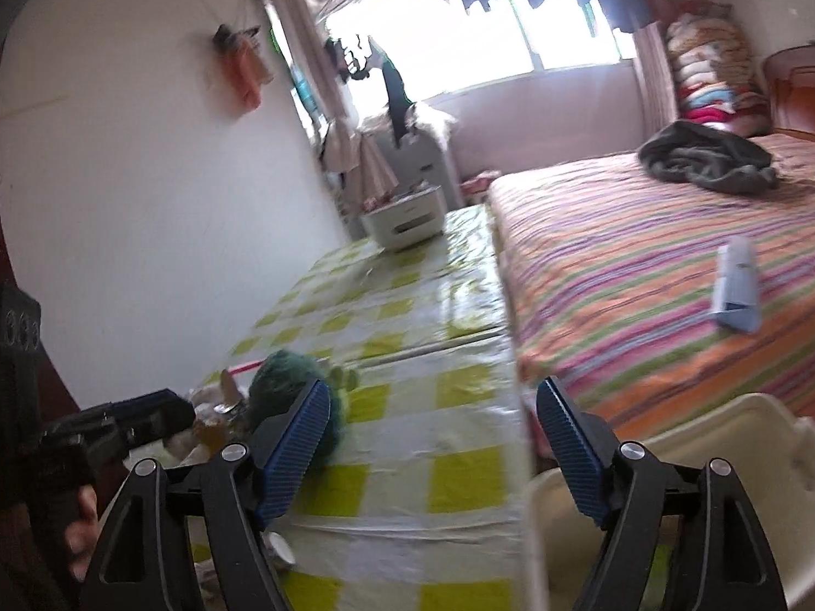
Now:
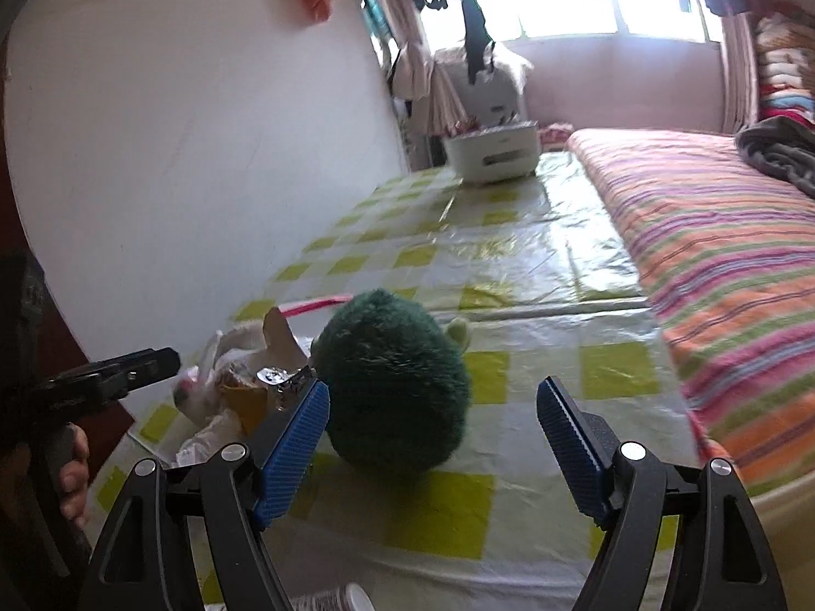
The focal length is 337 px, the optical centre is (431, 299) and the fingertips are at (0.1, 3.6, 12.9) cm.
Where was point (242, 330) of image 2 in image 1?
[207, 390]
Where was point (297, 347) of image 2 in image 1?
[240, 394]
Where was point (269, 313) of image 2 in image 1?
[222, 374]
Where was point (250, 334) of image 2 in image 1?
[213, 392]
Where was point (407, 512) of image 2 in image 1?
[314, 493]
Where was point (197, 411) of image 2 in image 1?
[179, 449]
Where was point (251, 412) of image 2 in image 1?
[215, 442]
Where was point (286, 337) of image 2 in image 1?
[233, 389]
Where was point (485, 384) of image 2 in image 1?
[371, 407]
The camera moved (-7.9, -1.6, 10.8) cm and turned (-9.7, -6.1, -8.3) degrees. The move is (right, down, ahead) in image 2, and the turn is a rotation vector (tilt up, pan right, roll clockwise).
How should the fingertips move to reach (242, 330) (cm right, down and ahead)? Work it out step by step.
In image 1: (207, 390)
Lens distortion: too large to triangulate
Depth by eye ≈ 29.5 cm
Right of the camera ≈ -18.8 cm
Down from the camera ≈ 3.0 cm
Offset = (right, down, depth) − fingertips = (-18.8, 3.0, 29.5) − (0.1, 3.6, 12.9) = (-18.9, -0.6, 16.6) cm
If I closed now, would that point be between the fingertips? no
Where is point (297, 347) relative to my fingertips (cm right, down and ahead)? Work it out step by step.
In image 1: (240, 394)
Lens distortion: too large to triangulate
Depth by eye ≈ 22.2 cm
Right of the camera ≈ -9.5 cm
Down from the camera ≈ 3.3 cm
Offset = (right, down, depth) − fingertips = (-9.5, 3.3, 22.2) − (0.1, 3.6, 12.9) = (-9.6, -0.3, 9.3) cm
If I closed now, would that point be between the fingertips? no
